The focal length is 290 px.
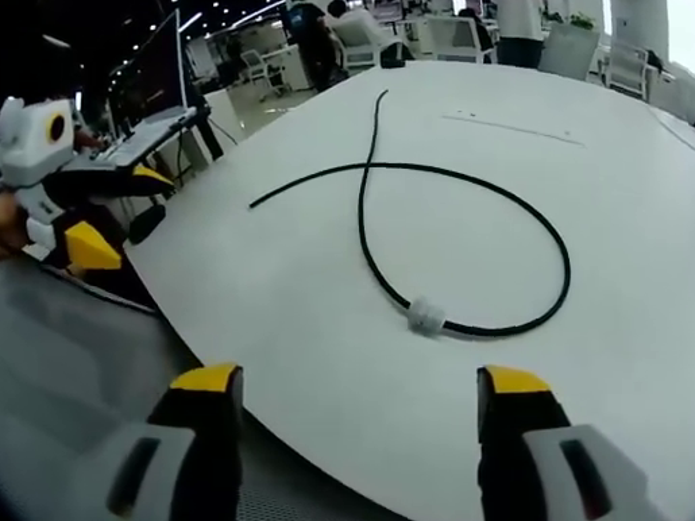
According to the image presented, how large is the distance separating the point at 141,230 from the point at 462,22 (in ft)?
8.618

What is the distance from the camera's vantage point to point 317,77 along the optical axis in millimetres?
3081

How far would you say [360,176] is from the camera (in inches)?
15.99

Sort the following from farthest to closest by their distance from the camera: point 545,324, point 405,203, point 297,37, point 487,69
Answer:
1. point 297,37
2. point 487,69
3. point 405,203
4. point 545,324

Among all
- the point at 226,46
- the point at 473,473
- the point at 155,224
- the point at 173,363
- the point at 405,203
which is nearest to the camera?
the point at 473,473

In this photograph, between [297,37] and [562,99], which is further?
[297,37]

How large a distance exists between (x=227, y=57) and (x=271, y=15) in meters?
1.265

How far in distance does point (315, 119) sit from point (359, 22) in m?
2.169

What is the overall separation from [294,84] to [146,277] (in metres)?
4.282

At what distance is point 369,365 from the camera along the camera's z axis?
0.725 feet

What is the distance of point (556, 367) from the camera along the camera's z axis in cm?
17.0

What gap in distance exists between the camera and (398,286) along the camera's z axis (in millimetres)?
265

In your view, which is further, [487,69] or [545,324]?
[487,69]

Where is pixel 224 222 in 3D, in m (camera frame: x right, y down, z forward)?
(-0.193, -0.058, 0.414)

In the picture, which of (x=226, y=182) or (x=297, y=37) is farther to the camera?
(x=297, y=37)

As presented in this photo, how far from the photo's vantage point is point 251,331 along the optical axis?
10.60 inches

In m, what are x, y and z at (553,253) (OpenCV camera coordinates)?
(0.213, -0.005, 0.239)

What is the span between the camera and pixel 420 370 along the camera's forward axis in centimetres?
20.7

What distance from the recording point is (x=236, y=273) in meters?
0.331

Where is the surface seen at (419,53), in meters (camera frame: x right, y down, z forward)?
(1.256, -3.767, 4.052)

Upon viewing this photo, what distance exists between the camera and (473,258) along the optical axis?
263 mm

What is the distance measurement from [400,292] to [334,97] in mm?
688

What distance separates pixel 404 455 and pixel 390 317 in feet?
0.393
